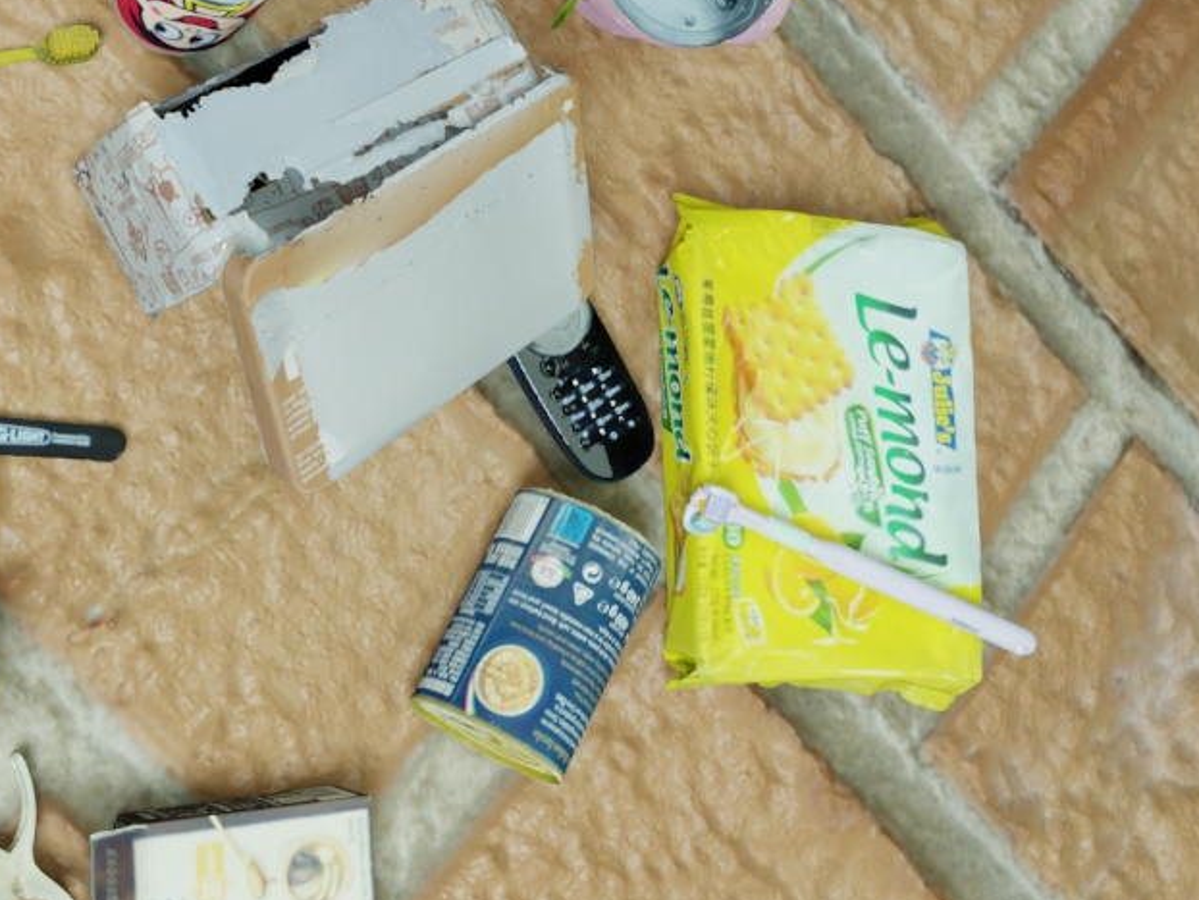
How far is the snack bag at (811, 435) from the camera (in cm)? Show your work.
Opposite edges: (814, 214), (824, 689)
Actual size ~ 23.1 cm
Size in pixels = sqrt((824 - 814)**2 + (689 - 214)**2) = 475 px
Focal length ~ 1770 px
Distance = focal length * actual size / size in pixels = 1770 * 23.1 / 475 = 86.1 cm
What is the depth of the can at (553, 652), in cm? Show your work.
Opposite edges: (600, 509), (479, 752)
Actual size ~ 12.1 cm
Size in pixels = sqrt((600 - 479)**2 + (752 - 509)**2) = 271 px
Distance = focal length * actual size / size in pixels = 1770 * 12.1 / 271 = 79.0 cm
